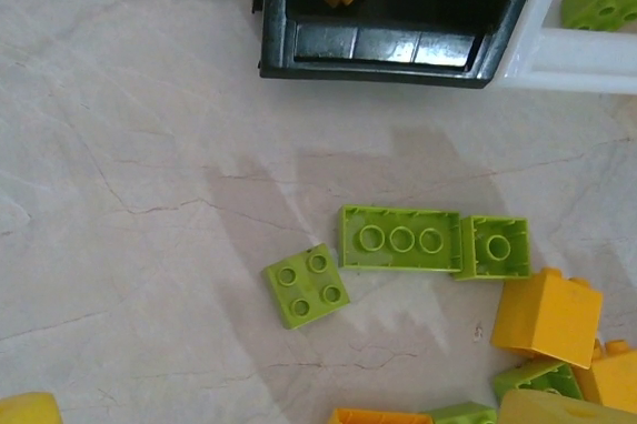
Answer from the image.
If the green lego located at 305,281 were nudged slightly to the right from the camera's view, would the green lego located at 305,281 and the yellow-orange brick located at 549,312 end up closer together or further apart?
closer together
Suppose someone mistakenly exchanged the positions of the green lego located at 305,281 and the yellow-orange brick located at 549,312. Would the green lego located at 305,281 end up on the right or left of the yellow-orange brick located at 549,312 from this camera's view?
right
